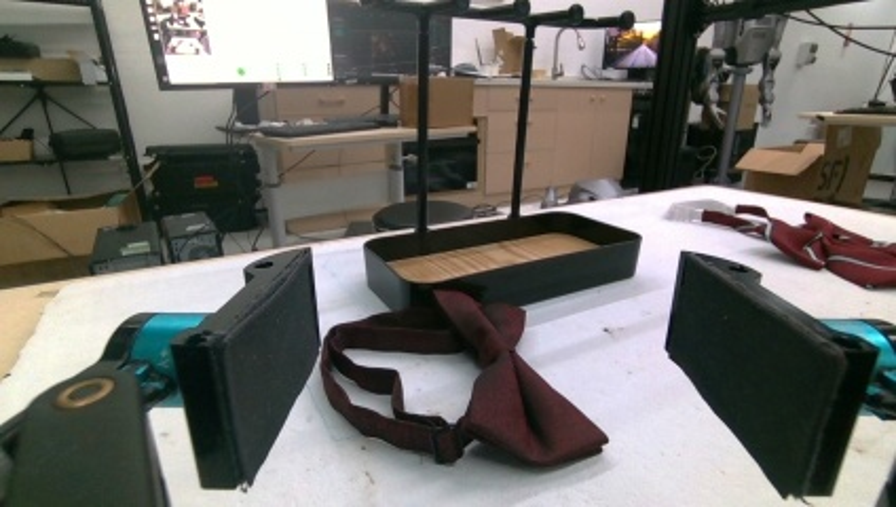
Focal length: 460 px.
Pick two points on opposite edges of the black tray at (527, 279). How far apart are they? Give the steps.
Physical span ~ 20.2 cm
Opposite edges: (367, 281), (639, 243)
Span in the image = sqrt((639 - 367)**2 + (281 - 243)**2) = 275 px
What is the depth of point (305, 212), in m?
1.935
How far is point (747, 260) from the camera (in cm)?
38.9
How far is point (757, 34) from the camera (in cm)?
281.5
